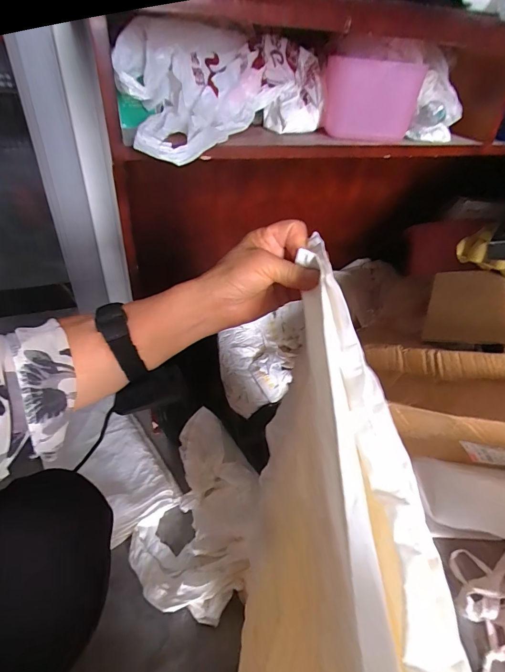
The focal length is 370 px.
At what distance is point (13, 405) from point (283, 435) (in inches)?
11.26

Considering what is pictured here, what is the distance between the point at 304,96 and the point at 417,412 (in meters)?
0.475

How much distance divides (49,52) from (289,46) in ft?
1.271

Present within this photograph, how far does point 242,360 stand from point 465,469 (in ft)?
1.633

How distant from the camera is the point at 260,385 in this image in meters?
0.874

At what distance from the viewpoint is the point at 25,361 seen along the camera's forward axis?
29.6cm

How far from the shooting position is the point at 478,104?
0.592 meters

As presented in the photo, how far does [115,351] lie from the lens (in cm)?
32.9

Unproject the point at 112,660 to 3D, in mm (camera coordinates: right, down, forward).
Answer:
(-204, 475, 543)

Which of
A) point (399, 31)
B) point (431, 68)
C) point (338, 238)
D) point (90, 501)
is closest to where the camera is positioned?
point (90, 501)

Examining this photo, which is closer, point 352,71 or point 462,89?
point 352,71

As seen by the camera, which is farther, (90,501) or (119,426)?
(119,426)

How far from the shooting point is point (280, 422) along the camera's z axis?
0.459 m

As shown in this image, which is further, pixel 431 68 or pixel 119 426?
pixel 119 426

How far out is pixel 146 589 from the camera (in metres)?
0.574

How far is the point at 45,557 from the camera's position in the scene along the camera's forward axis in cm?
32.9

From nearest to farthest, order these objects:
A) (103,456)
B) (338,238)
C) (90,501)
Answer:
(90,501) → (103,456) → (338,238)

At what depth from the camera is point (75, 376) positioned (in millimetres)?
309

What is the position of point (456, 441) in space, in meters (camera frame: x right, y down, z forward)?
(0.306, 0.158, 0.559)

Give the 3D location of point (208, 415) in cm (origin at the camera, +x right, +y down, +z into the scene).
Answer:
(-9.4, 16.9, 78.8)

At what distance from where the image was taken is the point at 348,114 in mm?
556

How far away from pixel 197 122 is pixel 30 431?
1.269ft

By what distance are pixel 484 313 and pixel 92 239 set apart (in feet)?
3.142
